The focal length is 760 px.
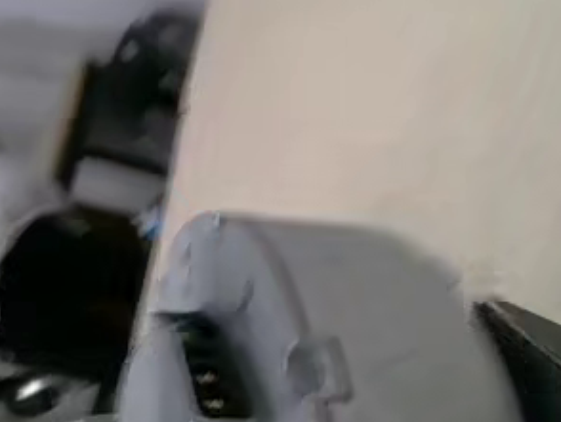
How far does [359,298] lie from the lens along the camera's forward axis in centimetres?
8.6

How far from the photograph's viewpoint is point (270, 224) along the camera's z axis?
9.7cm

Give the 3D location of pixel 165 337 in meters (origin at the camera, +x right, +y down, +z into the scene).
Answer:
(-0.015, 0.017, 0.099)

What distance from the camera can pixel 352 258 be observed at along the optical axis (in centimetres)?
9.4

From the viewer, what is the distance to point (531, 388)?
0.289 ft

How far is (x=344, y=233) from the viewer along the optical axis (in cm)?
10.0

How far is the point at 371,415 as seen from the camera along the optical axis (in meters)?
0.076

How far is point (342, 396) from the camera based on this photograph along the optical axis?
2.98 inches

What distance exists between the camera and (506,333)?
93 millimetres

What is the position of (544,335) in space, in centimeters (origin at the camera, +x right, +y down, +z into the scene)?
(2.9, 1.4, 9.1)

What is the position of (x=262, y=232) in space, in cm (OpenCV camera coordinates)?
(-0.2, 0.2, 9.4)

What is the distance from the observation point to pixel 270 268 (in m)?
0.086
